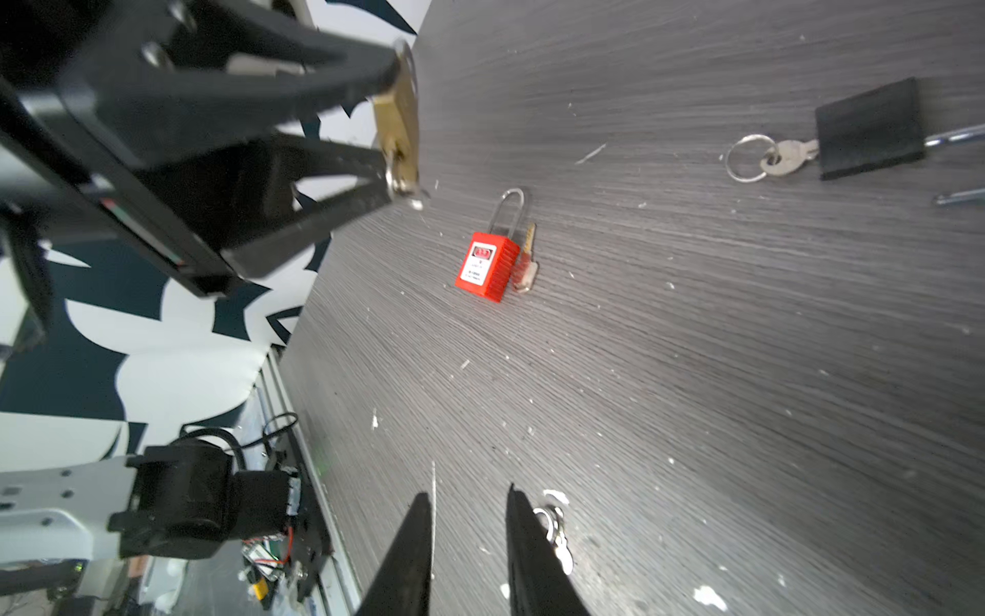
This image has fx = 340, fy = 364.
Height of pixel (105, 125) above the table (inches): 8.4
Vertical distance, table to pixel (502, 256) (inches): 0.7
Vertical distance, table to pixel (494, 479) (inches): 0.0
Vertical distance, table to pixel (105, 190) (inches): 8.3
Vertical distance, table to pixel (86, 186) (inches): 8.5
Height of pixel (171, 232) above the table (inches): 7.7
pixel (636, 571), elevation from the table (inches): 0.0
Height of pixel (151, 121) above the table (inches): 8.1
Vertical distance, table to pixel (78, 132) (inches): 8.6
